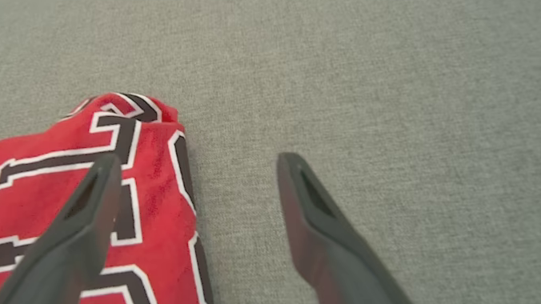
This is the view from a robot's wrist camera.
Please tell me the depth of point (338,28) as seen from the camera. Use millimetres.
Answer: 244 millimetres.
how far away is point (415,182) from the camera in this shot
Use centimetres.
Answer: 18.7 centimetres.
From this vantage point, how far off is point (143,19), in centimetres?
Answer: 27.2 centimetres.
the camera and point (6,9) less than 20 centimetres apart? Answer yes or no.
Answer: No.
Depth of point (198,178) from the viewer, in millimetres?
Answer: 192 millimetres.
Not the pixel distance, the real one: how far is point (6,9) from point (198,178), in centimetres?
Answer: 28.7 centimetres.
